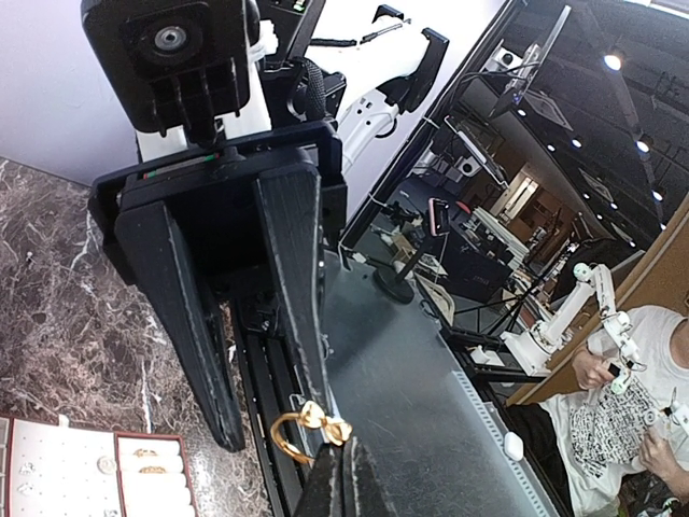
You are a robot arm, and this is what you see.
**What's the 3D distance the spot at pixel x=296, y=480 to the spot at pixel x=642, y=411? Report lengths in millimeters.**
approximately 853 millimeters

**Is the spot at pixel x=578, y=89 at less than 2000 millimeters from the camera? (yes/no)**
no

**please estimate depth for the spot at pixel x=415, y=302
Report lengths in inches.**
approximately 34.2 inches

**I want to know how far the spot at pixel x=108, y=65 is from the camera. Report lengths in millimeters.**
approximately 68 millimeters

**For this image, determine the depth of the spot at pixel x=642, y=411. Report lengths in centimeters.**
approximately 63.1 centimeters

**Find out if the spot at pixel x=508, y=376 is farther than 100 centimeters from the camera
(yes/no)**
no

